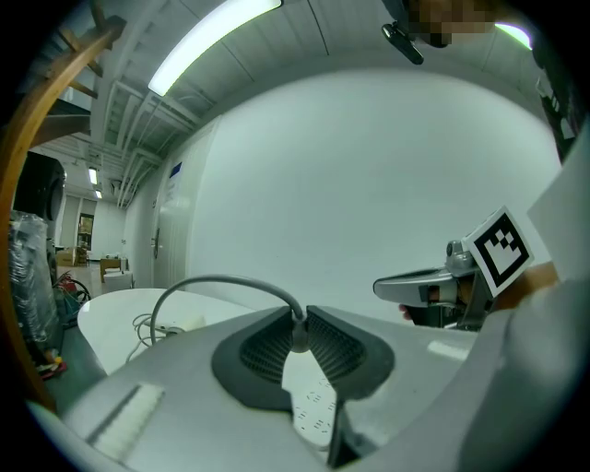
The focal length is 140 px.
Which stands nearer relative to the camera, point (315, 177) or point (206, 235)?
point (315, 177)

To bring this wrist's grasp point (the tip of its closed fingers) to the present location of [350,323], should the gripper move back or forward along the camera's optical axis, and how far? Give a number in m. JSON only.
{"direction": "back", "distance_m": 0.037}

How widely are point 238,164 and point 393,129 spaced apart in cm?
74.4

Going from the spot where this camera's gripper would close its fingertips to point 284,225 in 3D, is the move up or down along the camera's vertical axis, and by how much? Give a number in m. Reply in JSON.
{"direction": "up", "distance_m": 0.099}

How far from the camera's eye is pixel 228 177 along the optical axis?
68.8 cm

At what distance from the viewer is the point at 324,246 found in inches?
18.43

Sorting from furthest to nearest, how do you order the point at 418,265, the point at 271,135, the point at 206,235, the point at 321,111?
1. the point at 206,235
2. the point at 271,135
3. the point at 321,111
4. the point at 418,265

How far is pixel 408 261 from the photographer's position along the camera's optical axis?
36.3cm

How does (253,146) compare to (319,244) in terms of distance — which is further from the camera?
(253,146)

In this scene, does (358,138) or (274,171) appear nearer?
(358,138)

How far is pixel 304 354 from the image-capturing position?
0.30m

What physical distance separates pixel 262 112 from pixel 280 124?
238mm

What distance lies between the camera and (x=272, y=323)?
7.9 centimetres

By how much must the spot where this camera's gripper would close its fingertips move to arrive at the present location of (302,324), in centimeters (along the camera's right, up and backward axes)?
(-0.4, -1.6, 0.9)

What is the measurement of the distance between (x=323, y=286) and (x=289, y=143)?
2.014 feet

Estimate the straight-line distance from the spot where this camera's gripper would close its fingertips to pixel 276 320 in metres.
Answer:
0.04

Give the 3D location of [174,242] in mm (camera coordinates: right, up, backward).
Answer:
(-955, -43, -873)

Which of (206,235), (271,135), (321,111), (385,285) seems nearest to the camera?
(385,285)

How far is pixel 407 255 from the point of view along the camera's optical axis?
1.204 ft

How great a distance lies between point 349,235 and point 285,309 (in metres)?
0.39

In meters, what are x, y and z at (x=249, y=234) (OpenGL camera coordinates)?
(-0.213, 0.012, -0.590)

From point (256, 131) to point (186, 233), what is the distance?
78.8 centimetres

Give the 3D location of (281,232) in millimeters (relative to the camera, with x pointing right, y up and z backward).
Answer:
(-63, 18, -533)

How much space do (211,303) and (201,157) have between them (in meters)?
1.03

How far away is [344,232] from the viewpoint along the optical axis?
1.469 feet

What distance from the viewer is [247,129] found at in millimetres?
685

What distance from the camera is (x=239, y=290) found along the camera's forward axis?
0.58 metres
